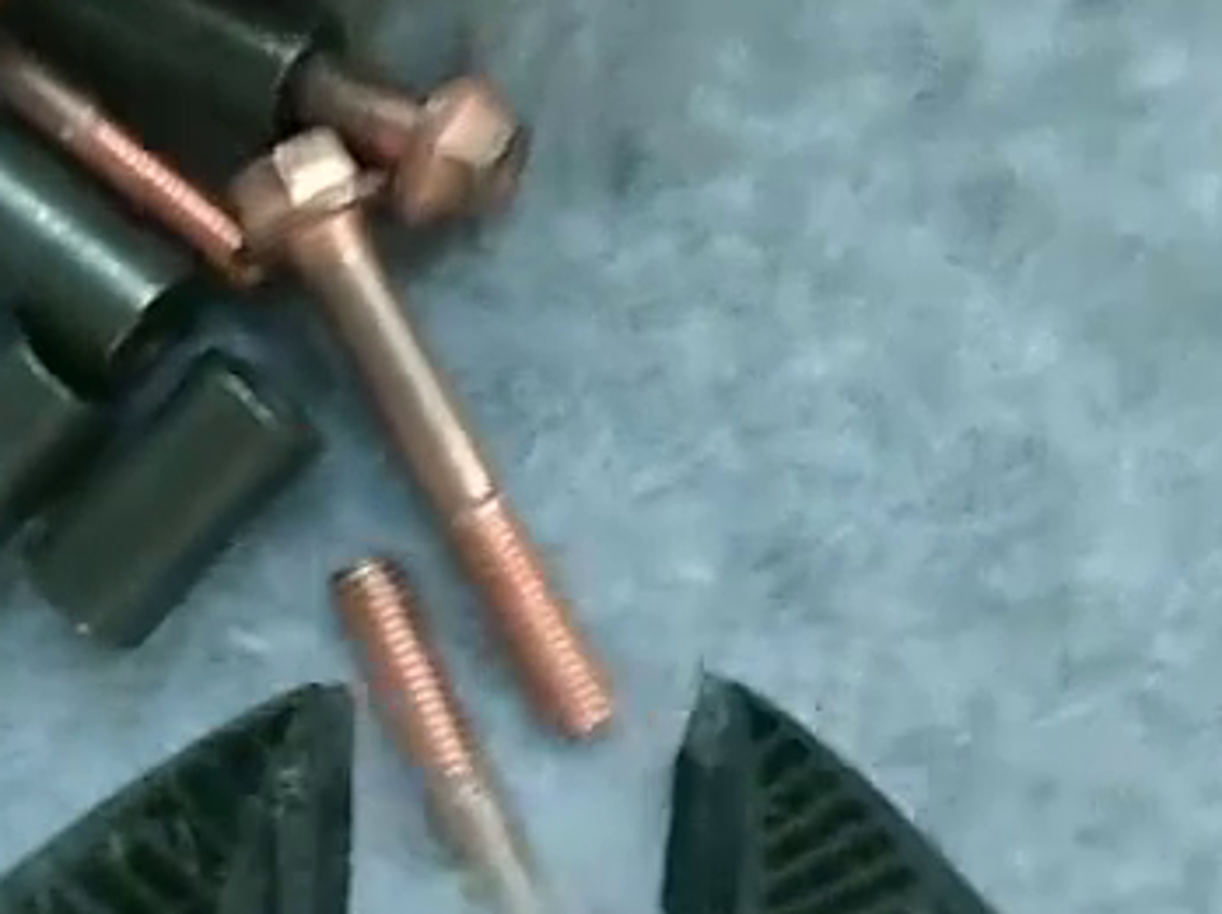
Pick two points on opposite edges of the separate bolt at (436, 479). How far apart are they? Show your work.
Actual span ~ 7.3 cm
Edge pixels: (282, 148), (552, 726)
Apparent span = sqrt((552 - 282)**2 + (726 - 148)**2) = 638 px
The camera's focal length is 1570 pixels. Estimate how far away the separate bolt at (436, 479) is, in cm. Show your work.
Distance from the camera = focal length * actual span / apparent span = 1570 * 7.3 / 638 = 18.0 cm
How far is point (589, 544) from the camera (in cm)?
18.4
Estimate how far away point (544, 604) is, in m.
0.177
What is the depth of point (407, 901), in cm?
18.6
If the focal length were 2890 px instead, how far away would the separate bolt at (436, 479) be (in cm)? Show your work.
Distance from the camera = focal length * actual span / apparent span = 2890 * 7.3 / 638 = 33.1 cm
